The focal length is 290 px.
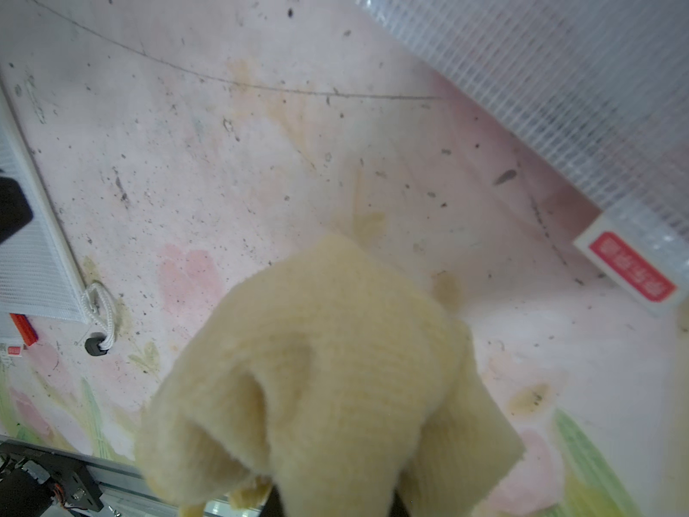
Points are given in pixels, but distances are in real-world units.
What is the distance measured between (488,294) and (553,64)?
74 mm

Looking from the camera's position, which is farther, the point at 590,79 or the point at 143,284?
the point at 143,284

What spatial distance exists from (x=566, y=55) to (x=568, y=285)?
0.234 ft

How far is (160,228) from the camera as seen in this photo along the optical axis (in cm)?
15.6

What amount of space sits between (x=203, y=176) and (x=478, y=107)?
0.120 metres

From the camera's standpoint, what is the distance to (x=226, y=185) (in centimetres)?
13.5

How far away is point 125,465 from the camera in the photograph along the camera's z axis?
0.945 feet

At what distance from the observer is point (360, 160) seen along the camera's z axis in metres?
0.115

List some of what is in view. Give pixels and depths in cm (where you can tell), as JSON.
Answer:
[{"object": "tiny red tag", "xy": [13, 350], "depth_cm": 26.2}, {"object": "bunched pale-yellow fleecy cloth", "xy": [320, 358]}, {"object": "white cord", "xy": [100, 302]}]

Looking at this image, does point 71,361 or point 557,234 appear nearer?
point 557,234

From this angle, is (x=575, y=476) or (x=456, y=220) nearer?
(x=456, y=220)

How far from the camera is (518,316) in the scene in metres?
0.122

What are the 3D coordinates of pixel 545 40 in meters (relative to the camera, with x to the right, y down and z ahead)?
(0.058, -0.059, 0.088)

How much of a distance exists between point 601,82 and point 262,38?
0.112m

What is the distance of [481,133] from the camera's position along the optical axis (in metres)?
0.102

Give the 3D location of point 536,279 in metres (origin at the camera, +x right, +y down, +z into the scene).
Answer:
(0.072, 0.007, 0.115)

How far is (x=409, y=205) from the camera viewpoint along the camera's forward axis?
4.60 inches

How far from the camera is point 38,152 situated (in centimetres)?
16.1
